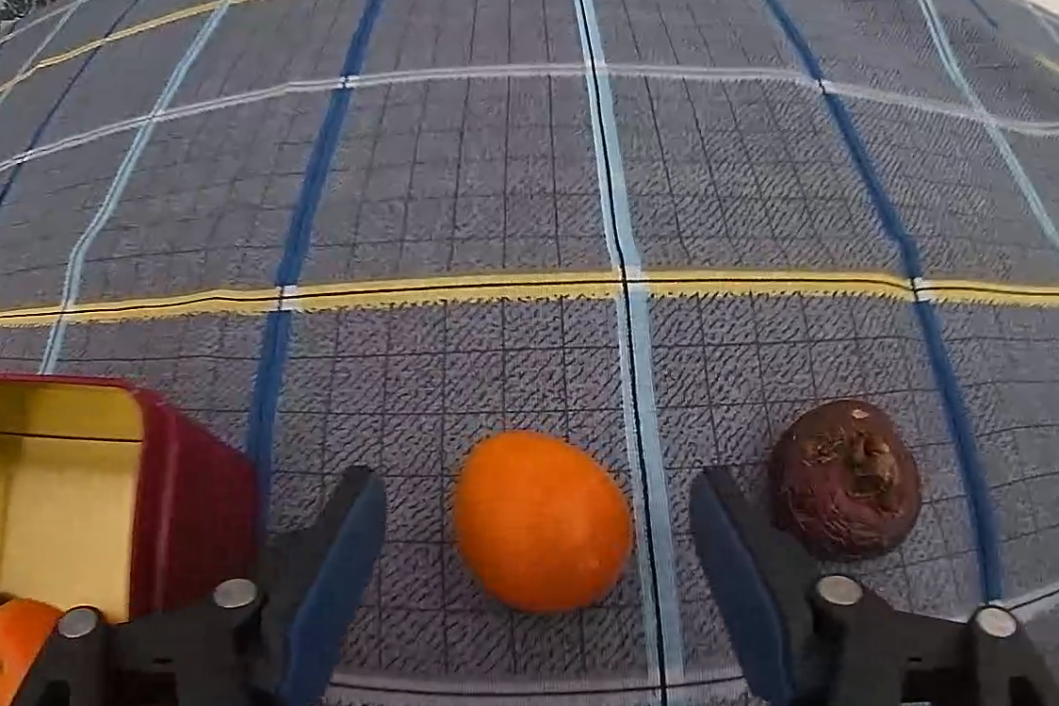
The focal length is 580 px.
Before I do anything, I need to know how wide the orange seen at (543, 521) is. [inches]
1.6 inches
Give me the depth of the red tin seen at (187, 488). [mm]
104 millimeters
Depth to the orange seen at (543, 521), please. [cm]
10.7 centimeters
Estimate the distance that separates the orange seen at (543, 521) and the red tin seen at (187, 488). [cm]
7.5 centimeters
